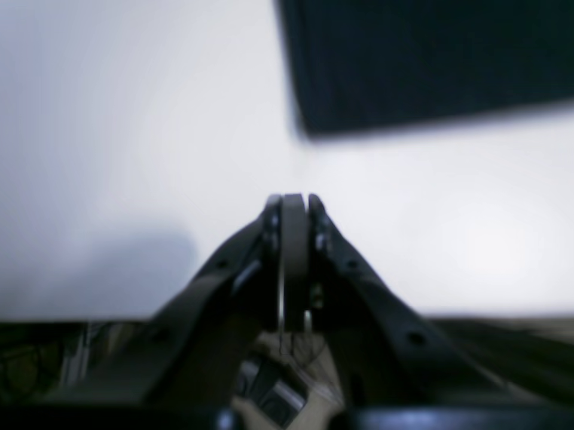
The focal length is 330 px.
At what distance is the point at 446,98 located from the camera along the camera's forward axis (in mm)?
197

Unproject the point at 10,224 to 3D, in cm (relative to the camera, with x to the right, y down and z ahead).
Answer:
(-15.8, 0.6, 18.5)

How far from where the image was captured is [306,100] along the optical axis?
0.643 ft

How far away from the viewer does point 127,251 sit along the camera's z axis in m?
0.181

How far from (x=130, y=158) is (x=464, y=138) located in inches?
7.73

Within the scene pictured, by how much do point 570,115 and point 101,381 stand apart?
261 mm

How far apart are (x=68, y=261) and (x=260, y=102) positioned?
0.465ft

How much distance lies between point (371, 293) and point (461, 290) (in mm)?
135

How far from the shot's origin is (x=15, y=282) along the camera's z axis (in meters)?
0.182

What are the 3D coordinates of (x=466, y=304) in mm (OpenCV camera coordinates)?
(101, 50, 181)

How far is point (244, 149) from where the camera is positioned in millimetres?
191

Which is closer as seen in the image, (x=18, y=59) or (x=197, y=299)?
(x=197, y=299)

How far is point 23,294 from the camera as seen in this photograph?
0.181 meters

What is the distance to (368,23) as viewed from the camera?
204 millimetres

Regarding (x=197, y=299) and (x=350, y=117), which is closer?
(x=197, y=299)

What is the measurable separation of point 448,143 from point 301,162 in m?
0.088

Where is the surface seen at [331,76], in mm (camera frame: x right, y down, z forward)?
(27, -85, 199)

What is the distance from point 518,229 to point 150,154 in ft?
0.712

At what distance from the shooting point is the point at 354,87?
0.198 meters

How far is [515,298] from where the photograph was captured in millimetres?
181
